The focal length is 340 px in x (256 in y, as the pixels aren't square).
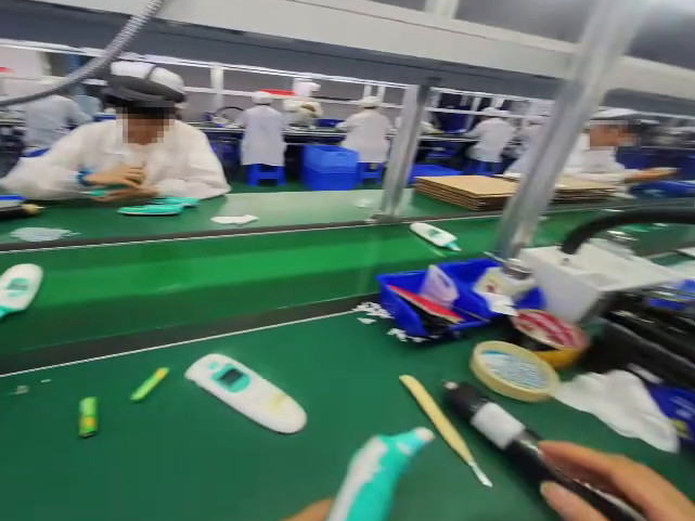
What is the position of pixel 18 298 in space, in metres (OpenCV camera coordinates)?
(-0.442, 0.067, 0.426)

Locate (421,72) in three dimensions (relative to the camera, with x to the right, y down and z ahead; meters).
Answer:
(0.148, -0.490, 0.593)

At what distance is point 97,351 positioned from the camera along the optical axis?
1.281 feet

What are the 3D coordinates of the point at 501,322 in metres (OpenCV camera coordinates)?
(0.220, 0.109, 0.546)

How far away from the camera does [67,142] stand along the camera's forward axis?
755 mm

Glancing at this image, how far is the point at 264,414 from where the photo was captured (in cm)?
34.8

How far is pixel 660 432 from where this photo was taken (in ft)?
1.338

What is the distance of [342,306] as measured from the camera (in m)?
0.530

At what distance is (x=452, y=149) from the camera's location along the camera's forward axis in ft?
15.874

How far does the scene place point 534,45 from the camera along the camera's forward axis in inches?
15.15

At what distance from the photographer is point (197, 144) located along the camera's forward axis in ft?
2.973

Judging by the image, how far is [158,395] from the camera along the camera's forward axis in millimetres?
346
